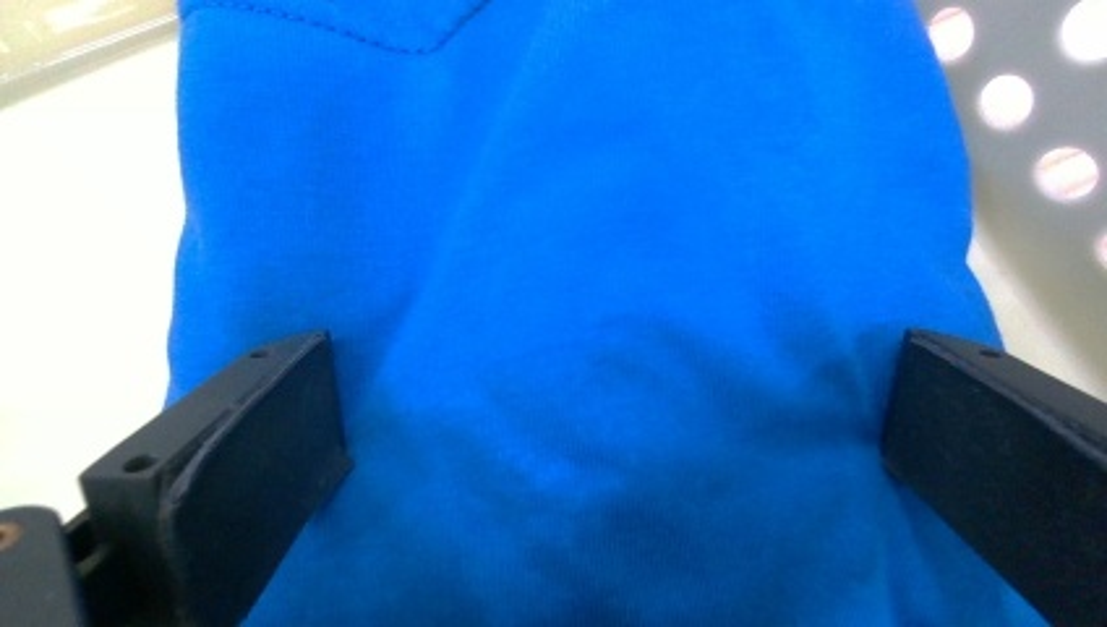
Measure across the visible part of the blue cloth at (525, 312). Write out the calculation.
Actual size ≈ 12.3 cm
Edge pixels: (176, 312), (988, 312)
Size in pixels = 988 - 176 = 812 px
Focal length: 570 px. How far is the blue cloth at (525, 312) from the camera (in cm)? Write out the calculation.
Distance from the camera = focal length × actual size / size in pixels = 570 × 12.3 / 812 = 8.6 cm
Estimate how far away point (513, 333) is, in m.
0.081
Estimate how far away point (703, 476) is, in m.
0.080
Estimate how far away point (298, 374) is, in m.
0.075
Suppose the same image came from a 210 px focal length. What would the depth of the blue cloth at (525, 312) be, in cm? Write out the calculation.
Distance from the camera = focal length × actual size / size in pixels = 210 × 12.3 / 812 = 3.2 cm
